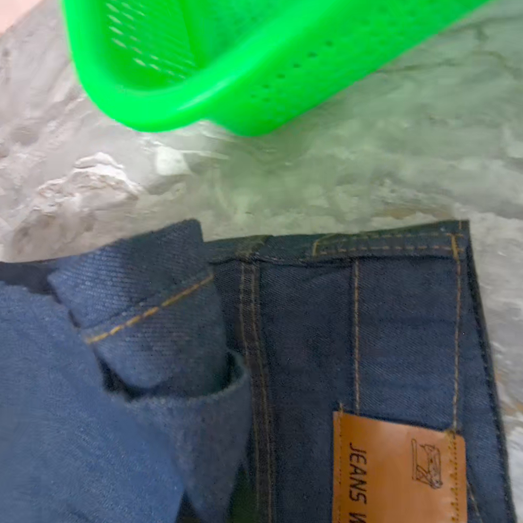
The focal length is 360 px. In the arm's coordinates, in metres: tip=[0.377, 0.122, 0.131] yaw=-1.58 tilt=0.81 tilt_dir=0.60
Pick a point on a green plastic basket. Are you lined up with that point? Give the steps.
Green plastic basket: pixel (257, 40)
Going straight down, the gripper lands at: (306, 416)
Gap right in the image ≈ 0.014 m, ignoring height (the point only appears left of the landing spot because of the viewpoint)
Gap up in the image ≈ 0.127 m
Image right, in the arm's axes = (cos(yaw), sin(yaw)) = (cos(-1.58), sin(-1.58)) = (-0.009, -1.000)
Image up, in the arm's axes = (-sin(yaw), cos(yaw)) = (1.000, -0.009)
Move = gap right × image right + gap up × image up = 0.014 × (-0.009, -1.000) + 0.127 × (1.000, -0.009) = (0.127, -0.015) m
New position = tip + move = (0.377, 0.122) + (0.127, -0.015) = (0.504, 0.107) m
Distance to move = √(0.127² + (-0.015)²) = 0.128 m
Lined up (within 0.02 m)? 0.128 ≥ 0.02, so no
